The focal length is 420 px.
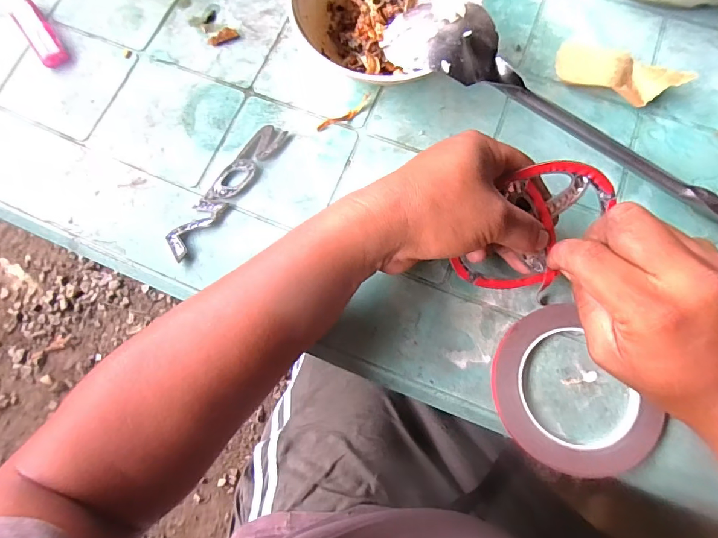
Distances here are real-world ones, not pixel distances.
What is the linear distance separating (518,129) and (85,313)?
1050mm

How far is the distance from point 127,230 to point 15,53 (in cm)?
22.0

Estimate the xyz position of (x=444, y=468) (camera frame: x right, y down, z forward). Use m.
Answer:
(0.099, 0.235, 0.501)

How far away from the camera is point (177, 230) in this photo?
0.33 meters

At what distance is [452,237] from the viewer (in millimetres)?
253

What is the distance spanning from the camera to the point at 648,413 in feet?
0.96

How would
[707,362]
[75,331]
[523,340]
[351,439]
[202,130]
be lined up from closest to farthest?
[707,362] < [523,340] < [202,130] < [351,439] < [75,331]

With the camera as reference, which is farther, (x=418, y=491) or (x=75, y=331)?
(x=75, y=331)

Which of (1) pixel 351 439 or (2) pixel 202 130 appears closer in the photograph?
(2) pixel 202 130

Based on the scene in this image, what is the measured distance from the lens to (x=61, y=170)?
1.123ft

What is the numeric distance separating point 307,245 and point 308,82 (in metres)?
0.20

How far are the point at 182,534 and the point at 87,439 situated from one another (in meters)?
0.86

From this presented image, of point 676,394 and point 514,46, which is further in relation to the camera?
point 514,46

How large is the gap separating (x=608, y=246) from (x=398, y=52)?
0.677 ft

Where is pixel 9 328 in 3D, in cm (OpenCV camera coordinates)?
(-86.3, 14.7, 100.6)

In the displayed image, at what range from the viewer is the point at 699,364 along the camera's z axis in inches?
8.89

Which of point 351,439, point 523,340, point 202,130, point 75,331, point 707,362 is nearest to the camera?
point 707,362

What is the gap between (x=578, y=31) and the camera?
382 millimetres

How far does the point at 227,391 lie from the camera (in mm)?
235

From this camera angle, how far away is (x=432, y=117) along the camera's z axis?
364 millimetres

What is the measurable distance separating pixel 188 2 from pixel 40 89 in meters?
0.16

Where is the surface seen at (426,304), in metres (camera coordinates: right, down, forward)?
(0.051, 0.027, 0.321)

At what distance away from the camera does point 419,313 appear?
319 mm
